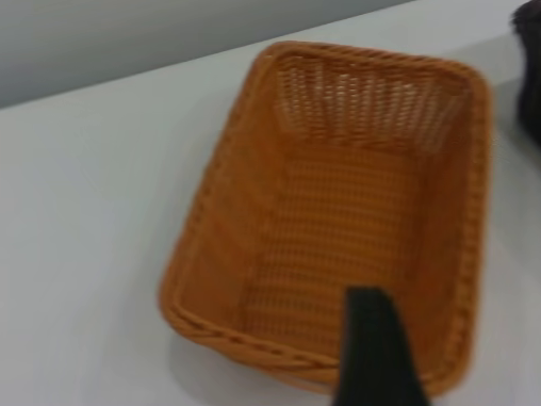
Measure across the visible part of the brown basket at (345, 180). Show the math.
Real span ~ 20.9 cm
Edge pixels: (195, 200), (481, 238)
Span in the image = sqrt((481 - 195)**2 + (238 - 200)**2) = 289 px
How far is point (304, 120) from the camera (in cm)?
63.9
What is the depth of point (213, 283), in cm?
51.3
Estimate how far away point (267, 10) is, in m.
0.797
